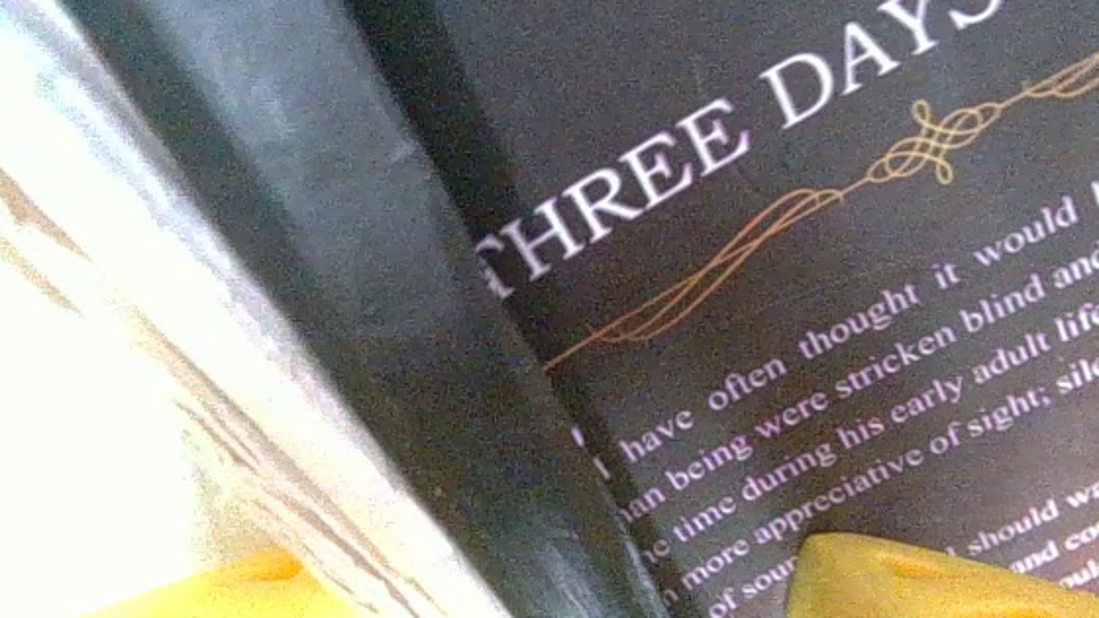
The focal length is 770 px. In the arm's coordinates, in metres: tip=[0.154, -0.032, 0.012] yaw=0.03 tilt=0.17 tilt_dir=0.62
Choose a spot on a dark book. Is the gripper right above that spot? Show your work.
Dark book: pixel (842, 201)
Where the gripper would land: (604, 560)
Error right in the image ≈ 0.018 m
Error up in the image ≈ 0.047 m
Image right, in the arm's axes = (cos(yaw), sin(yaw)) = (cos(0.03), sin(0.03)) = (1.000, 0.030)
Image up, in the arm's axes = (-sin(yaw), cos(yaw)) = (-0.030, 1.000)
Move = error right × image right + error up × image up = 0.018 × (1.000, 0.030) + 0.047 × (-0.030, 1.000) = (0.017, 0.048) m
Goal = tip + move = (0.154, -0.032) + (0.017, 0.048) = (0.171, 0.016) m
Length of the move = √(0.017² + 0.048²) = 0.051 m
Lined up (within 0.02 m)? 0.051 ≥ 0.02, so no
